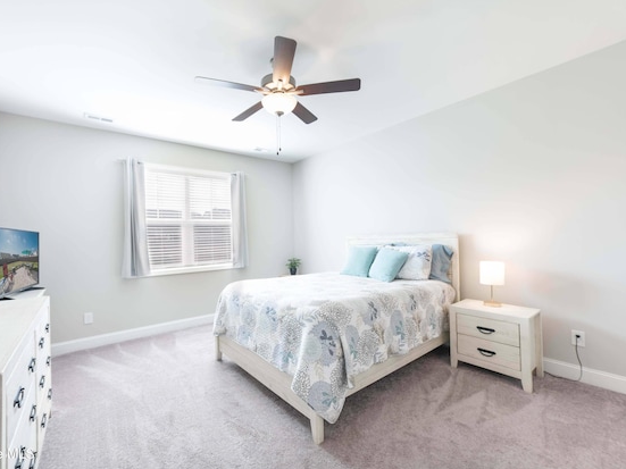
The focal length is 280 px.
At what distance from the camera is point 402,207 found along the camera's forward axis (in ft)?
11.9

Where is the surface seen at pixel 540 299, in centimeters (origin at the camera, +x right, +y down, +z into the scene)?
(201, 58, 265)

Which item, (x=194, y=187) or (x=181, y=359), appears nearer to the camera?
(x=181, y=359)

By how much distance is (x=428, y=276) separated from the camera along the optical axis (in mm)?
3028

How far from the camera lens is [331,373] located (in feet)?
5.53

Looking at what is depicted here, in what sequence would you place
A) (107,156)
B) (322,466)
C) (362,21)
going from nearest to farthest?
(322,466) < (362,21) < (107,156)

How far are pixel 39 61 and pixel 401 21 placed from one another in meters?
2.65

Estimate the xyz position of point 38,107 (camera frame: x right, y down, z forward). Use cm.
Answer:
(-276, -128, 262)

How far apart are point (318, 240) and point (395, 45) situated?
310cm

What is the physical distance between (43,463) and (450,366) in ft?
9.89

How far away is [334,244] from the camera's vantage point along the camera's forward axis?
14.7 feet

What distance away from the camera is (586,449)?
169 cm

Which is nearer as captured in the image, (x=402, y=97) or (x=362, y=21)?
(x=362, y=21)

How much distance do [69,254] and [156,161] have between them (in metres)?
1.51

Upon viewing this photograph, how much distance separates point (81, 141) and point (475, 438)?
456cm

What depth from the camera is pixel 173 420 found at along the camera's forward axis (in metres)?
1.86

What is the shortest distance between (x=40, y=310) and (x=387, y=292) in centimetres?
231

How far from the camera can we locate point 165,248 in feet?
12.3

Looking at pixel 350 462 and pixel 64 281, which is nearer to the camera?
pixel 350 462

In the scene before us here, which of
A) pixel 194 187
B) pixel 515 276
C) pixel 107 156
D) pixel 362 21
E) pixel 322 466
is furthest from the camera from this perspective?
pixel 194 187

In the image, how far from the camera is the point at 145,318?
3504 millimetres

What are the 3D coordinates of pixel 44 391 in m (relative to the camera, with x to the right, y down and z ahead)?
(-1.58, 0.92, 1.54)

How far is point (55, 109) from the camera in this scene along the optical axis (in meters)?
2.68
